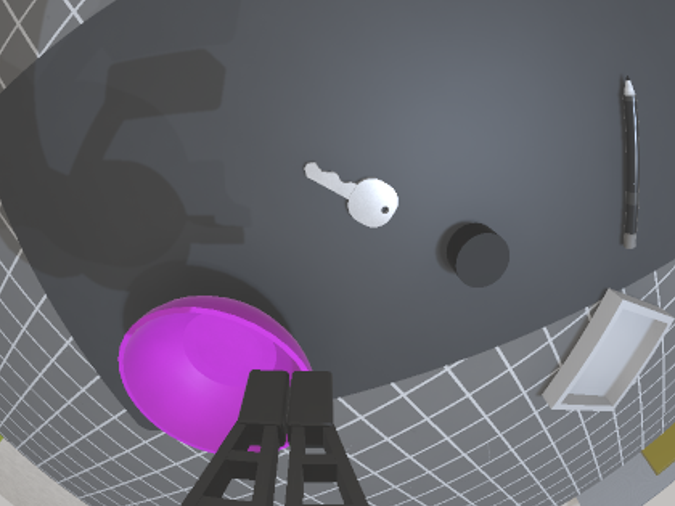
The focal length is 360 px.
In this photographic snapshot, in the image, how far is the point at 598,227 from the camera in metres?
0.190

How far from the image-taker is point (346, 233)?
0.613 feet

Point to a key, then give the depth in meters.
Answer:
(359, 195), 0.176 meters

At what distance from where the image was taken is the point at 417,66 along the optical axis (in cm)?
15.5

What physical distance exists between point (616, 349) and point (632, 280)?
0.062m

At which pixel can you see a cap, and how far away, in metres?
(478, 254), 0.175 metres

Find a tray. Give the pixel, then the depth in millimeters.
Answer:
[613,355], 230 millimeters

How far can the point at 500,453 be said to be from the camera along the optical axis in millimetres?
273

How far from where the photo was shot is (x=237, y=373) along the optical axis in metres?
0.217

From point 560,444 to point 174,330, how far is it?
357 millimetres

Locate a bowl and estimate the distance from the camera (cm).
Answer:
(201, 365), 21.4 cm

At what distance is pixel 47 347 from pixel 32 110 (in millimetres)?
182

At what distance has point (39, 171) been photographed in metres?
0.165

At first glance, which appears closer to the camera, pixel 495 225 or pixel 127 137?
pixel 127 137

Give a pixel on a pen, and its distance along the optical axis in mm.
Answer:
(632, 164), 167 mm

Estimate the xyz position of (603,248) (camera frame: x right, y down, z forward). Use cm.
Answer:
(17.5, -0.1, 19.5)

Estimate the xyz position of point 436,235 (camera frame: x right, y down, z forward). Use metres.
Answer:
(0.053, -0.009, 0.189)

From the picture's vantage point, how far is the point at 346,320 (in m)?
0.207

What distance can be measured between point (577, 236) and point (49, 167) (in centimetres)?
32.5

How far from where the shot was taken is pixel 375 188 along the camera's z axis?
0.572 ft
